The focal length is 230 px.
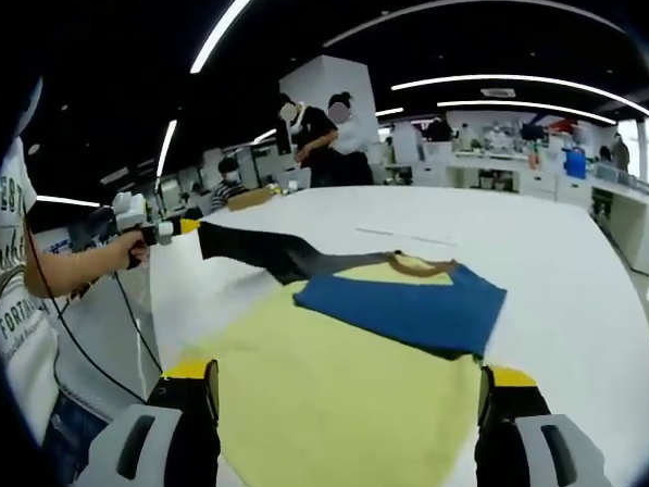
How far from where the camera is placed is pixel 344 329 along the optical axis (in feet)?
0.943

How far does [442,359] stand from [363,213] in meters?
0.629

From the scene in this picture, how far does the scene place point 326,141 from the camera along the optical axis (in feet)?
5.407

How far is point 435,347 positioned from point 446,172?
230.2 cm

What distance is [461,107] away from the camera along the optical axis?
4527 millimetres

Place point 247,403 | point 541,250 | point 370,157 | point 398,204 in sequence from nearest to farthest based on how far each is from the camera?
1. point 247,403
2. point 541,250
3. point 398,204
4. point 370,157

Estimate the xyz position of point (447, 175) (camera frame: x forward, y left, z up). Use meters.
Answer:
(2.063, -1.242, 0.723)

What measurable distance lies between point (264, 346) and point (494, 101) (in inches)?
270.85

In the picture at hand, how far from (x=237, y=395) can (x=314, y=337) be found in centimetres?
12.8

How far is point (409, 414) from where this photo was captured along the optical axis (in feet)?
0.513

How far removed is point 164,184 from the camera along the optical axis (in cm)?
412.5

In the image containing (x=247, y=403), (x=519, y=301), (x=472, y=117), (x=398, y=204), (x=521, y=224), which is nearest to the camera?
(x=247, y=403)

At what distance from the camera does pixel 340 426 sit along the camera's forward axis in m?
0.163

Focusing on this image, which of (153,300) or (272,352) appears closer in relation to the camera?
(272,352)

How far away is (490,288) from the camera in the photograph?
0.903 ft

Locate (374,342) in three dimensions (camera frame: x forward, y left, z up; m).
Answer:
(0.254, -0.059, -0.119)

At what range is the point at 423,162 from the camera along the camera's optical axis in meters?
2.177

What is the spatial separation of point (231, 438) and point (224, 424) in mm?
21

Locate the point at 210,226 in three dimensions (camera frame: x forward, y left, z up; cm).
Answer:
(43.8, 23.8, 3.8)

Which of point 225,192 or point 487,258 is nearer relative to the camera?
point 487,258

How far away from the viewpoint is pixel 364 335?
0.270 m

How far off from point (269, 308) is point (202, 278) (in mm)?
298

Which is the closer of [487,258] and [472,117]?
[487,258]
